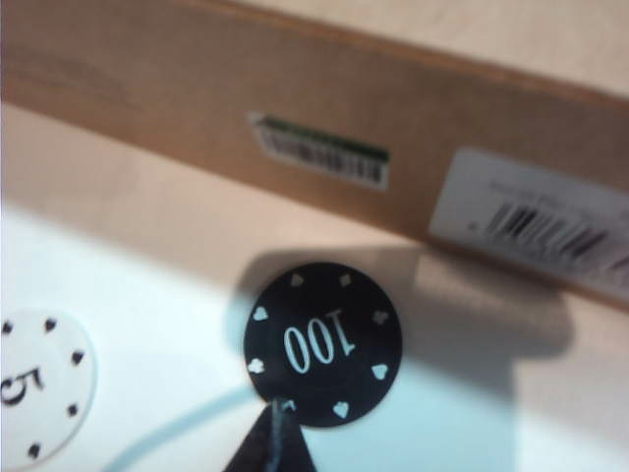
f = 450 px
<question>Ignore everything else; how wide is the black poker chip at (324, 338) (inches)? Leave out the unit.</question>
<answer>1.5</answer>
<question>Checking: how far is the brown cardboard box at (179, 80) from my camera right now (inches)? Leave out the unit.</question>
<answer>3.2</answer>
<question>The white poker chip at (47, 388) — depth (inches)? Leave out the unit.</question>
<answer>4.4</answer>
